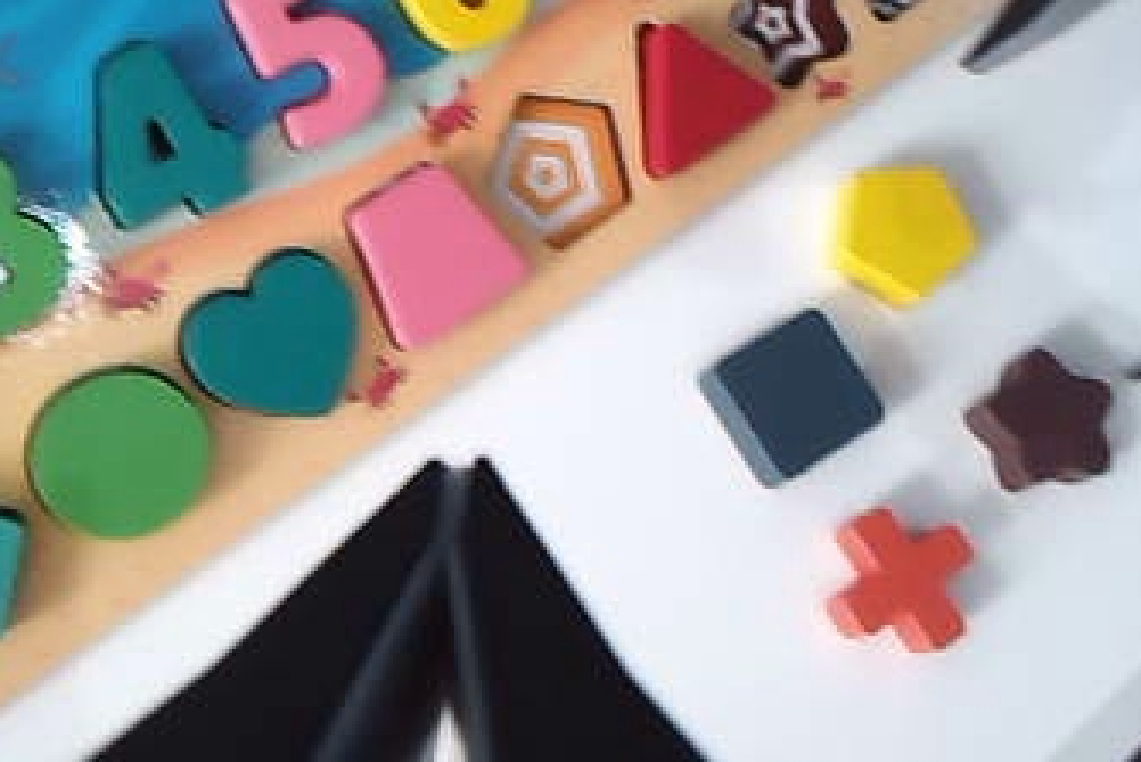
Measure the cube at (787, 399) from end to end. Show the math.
Real size ≈ 3.5 cm
Opposite edges: (733, 435), (853, 357)
Size in the image = √((853 - 733)² + (435 - 357)²) = 143 px
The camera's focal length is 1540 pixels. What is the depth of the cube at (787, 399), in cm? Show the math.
Distance from the camera = focal length × real size / size in the image = 1540 × 3.5 / 143 = 37.7 cm
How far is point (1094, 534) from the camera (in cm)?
38.0
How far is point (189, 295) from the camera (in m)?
0.324
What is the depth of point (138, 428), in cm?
31.4
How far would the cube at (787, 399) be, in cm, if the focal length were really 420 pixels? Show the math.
Distance from the camera = focal length × real size / size in the image = 420 × 3.5 / 143 = 10.3 cm
